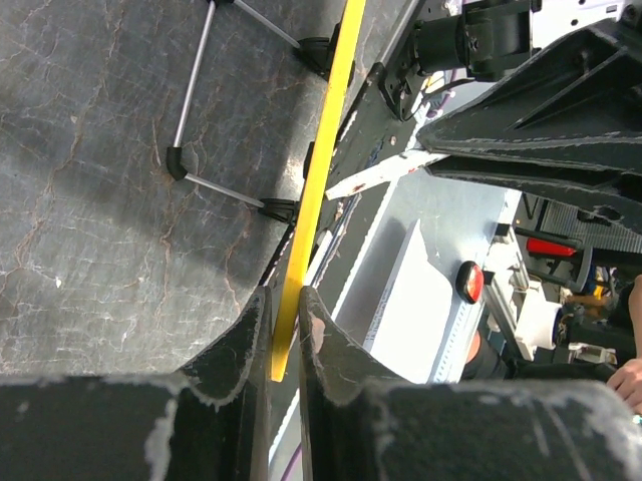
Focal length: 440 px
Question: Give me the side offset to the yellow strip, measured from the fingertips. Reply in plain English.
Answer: Approximately 0.3 inches right.

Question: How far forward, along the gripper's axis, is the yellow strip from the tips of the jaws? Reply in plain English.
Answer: Approx. 0.5 inches.

